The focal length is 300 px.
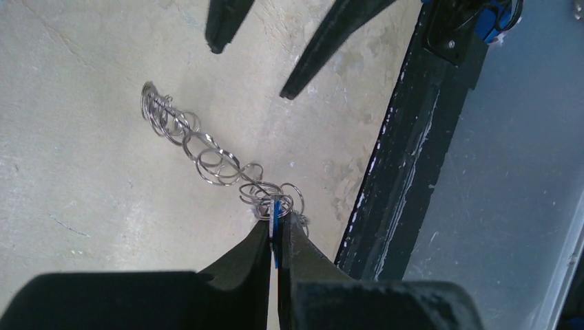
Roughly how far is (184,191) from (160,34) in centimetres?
13.9

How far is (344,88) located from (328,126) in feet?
0.152

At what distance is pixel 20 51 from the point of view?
0.703 feet

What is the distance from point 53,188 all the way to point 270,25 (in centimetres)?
23.5

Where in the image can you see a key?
[274, 210]

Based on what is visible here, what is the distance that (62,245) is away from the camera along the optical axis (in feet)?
0.797

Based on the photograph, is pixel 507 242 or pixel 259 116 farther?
pixel 507 242

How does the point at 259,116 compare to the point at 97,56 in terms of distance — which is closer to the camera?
the point at 97,56

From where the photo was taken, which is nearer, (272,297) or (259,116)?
(272,297)

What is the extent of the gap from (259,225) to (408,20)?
1.117 ft

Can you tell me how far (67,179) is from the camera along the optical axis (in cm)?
23.7

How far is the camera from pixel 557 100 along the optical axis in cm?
49.4

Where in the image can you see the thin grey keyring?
(206, 155)

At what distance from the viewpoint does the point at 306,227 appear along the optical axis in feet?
1.108

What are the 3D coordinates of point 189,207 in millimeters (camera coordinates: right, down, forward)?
(-102, 38, 281)

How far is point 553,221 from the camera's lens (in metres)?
0.548

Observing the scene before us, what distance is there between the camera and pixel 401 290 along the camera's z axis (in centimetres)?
3.3

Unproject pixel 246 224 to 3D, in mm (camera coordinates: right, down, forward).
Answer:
(-52, 59, 307)

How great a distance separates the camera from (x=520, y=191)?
491mm
